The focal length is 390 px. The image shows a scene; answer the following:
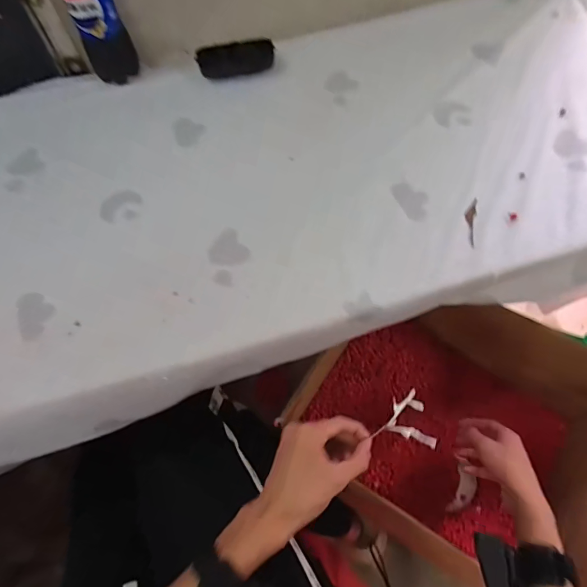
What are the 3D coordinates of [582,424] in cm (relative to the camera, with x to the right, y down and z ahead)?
(49.9, 22.6, 67.5)

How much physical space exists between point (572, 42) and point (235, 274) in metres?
0.601

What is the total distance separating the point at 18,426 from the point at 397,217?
1.508ft

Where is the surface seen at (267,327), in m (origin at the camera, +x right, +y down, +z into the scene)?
(-0.026, 0.034, 0.393)

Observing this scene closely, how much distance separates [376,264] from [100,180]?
0.350 meters

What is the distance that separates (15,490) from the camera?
0.828 meters

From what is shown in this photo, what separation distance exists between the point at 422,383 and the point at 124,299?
21.89 inches

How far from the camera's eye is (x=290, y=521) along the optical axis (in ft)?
1.160

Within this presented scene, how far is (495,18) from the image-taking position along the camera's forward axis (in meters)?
0.609

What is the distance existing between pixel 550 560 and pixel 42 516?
1.028m

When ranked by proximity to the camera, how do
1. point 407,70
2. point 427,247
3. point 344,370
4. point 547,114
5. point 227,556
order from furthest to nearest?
point 344,370 → point 407,70 → point 547,114 → point 427,247 → point 227,556

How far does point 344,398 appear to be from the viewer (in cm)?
67.1

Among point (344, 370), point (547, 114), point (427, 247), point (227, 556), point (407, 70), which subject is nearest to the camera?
point (227, 556)

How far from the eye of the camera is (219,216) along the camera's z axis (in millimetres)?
462

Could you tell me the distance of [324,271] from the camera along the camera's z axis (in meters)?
0.423

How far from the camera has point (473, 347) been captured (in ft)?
2.377

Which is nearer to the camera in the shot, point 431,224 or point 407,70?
point 431,224

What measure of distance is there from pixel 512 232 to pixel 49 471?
1.035 meters

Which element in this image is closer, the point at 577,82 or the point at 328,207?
the point at 328,207

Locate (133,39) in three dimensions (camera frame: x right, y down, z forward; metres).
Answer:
(-0.237, -0.376, 0.579)

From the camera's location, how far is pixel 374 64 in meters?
0.577

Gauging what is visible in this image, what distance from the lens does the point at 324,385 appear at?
67.3 cm

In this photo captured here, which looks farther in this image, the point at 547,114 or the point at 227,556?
the point at 547,114
